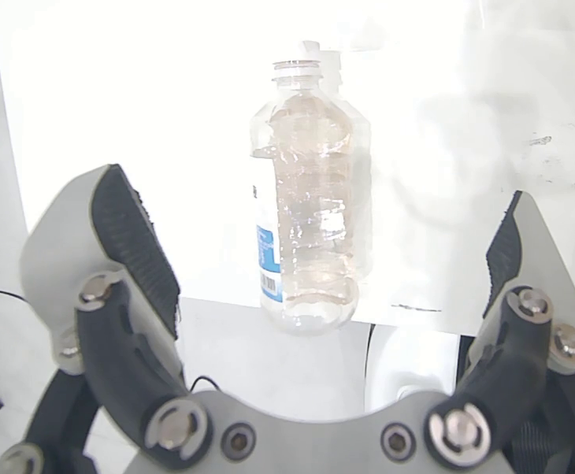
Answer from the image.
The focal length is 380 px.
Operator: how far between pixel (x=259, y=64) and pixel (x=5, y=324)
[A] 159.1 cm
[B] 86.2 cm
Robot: A
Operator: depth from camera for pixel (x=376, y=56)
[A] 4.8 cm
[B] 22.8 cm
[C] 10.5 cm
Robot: B
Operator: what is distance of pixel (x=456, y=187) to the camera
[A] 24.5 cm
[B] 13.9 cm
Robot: A
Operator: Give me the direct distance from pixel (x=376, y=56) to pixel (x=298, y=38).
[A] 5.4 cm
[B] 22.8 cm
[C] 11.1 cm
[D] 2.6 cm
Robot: A
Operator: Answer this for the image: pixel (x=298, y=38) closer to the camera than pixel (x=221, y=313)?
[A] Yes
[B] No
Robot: A
